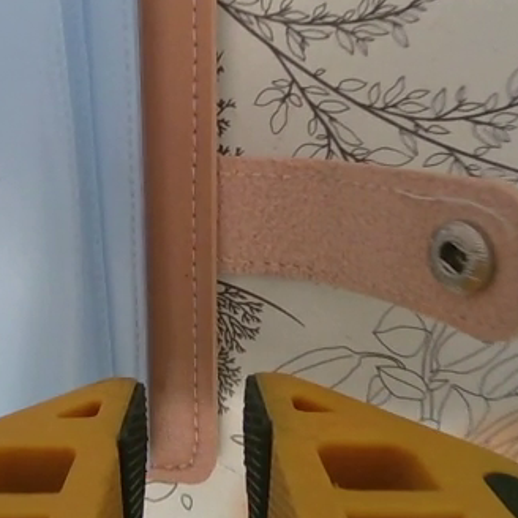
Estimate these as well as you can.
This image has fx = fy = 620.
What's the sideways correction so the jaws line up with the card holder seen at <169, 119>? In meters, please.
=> left by 0.005 m
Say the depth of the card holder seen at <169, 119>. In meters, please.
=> ~0.113 m
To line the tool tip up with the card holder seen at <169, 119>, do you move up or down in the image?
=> up
